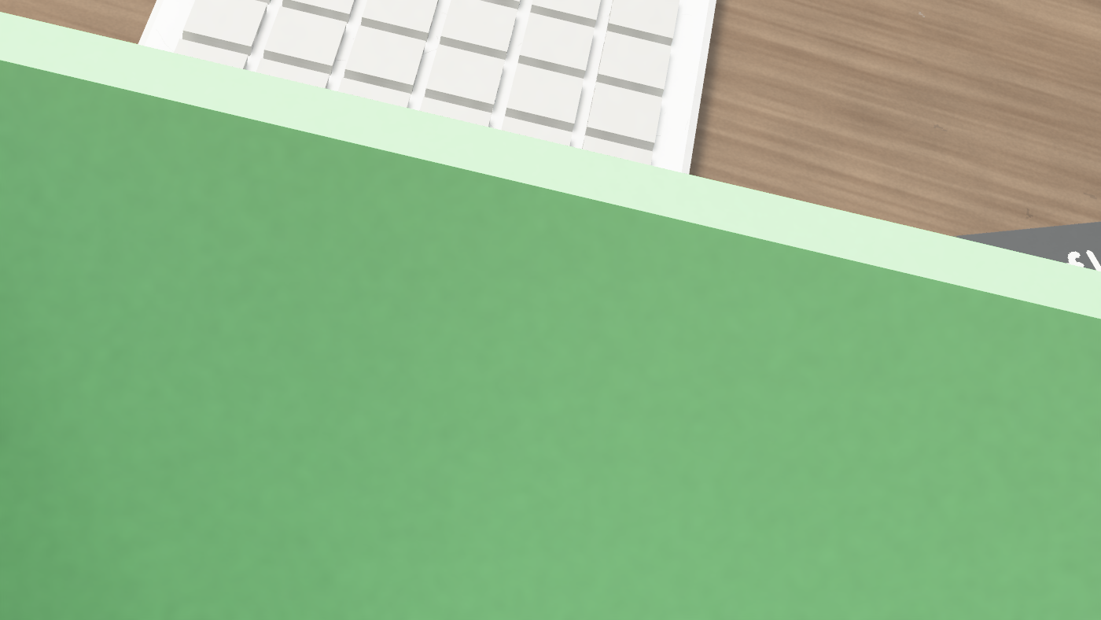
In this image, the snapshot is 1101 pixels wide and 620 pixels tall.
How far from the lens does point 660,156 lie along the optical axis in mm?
531

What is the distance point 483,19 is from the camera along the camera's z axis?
54.7 centimetres

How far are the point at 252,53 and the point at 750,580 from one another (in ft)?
0.983

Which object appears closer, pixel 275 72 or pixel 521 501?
pixel 521 501

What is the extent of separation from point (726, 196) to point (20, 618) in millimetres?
114

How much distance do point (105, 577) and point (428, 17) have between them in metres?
0.287

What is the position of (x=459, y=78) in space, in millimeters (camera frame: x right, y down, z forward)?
(-21, -54, 532)

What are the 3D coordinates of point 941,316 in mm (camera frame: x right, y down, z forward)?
(38, 1, 224)

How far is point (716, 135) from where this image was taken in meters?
0.560

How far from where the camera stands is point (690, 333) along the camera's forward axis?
0.758 feet

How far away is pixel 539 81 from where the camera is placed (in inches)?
21.10

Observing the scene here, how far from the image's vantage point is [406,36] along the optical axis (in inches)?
21.18

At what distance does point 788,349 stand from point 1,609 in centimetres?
11.1

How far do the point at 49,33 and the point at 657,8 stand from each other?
1.153 ft

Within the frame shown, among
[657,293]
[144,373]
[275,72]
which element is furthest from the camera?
[275,72]

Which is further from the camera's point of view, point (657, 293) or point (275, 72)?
point (275, 72)

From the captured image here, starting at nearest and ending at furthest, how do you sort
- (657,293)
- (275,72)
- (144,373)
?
(657,293), (144,373), (275,72)

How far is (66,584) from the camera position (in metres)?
0.278

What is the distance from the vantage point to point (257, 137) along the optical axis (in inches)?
8.67

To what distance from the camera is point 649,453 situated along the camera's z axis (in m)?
0.245

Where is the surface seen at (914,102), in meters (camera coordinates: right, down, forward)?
(0.092, -0.052, 0.582)

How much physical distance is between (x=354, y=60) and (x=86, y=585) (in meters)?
0.267
